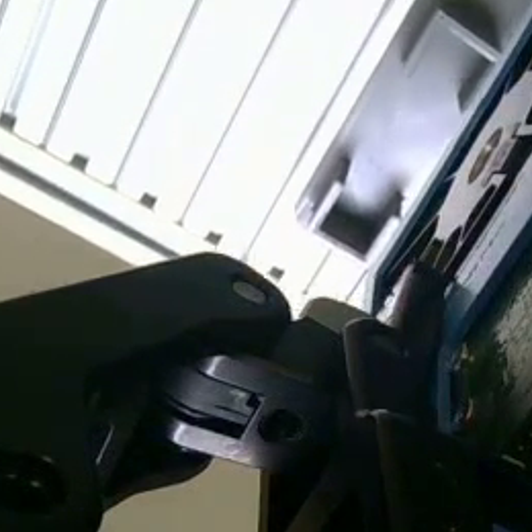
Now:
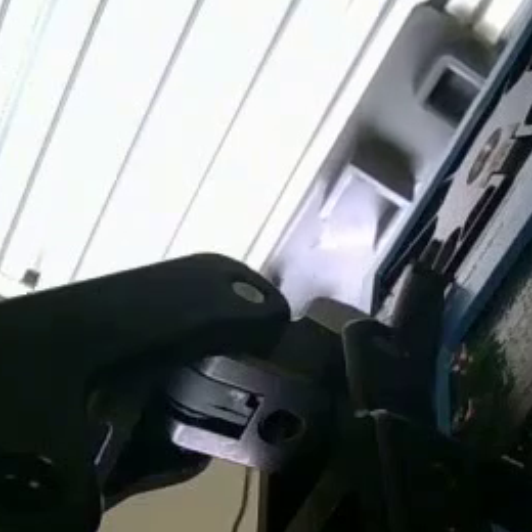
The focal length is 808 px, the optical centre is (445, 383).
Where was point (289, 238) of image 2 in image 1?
[360, 113]
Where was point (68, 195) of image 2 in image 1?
[123, 63]
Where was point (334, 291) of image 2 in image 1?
[407, 173]
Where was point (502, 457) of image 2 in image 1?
on the gripper
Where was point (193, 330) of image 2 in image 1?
on the gripper
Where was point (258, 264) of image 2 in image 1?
[325, 145]
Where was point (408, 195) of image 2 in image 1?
[497, 51]
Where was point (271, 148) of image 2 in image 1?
[344, 9]
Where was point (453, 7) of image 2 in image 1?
out of view
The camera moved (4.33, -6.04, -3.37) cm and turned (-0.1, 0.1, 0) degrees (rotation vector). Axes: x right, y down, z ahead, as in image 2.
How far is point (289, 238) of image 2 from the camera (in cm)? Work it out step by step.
In image 1: (360, 113)
Lens distortion: small
Without the rotation = (360, 113) rotated by (0.1, -0.1, 0) degrees = (359, 111)
Shift in y = 111 - 238 = -127 px
Pixels from centre = 111 - 383 = -272 px
Depth = (focal length * move down - pixels from centre * move ahead) / shift = (808 * (-6.04) - (-272) * (-3.37)) / (-127) = (-4880.32 - 916.64) / (-127) = -5796.96 / (-127) = 45.6 cm
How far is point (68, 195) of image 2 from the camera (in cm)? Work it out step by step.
In image 1: (123, 63)
Lens distortion: small
Without the rotation = (123, 63) rotated by (0.1, -0.1, 0) degrees = (121, 61)
Shift in y = 61 - 195 = -134 px
Pixels from centre = 61 - 383 = -322 px
Depth = (focal length * move down - pixels from centre * move ahead) / shift = (808 * (-6.04) - (-322) * (-3.37)) / (-134) = (-4880.32 - 1085.14) / (-134) = -5965.46 / (-134) = 44.5 cm
